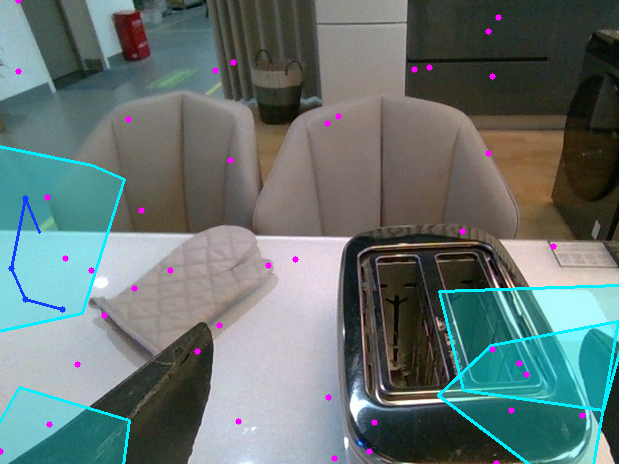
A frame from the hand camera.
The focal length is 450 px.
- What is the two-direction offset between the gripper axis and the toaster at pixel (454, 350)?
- To center the toaster at pixel (454, 350) on the tool axis, the gripper moves 0.058 m right and 0.150 m down.
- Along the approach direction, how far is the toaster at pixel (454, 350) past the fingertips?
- In the pointing direction, the distance still to close between the jaws and the toaster at pixel (454, 350) is 0.154 m.
